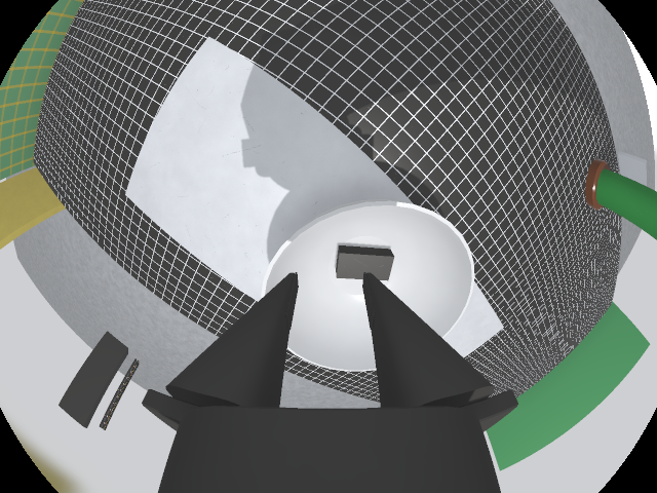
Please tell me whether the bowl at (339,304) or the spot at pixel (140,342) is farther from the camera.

The spot at pixel (140,342).

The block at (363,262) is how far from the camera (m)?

0.225 metres.

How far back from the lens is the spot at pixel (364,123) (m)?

0.184 metres.

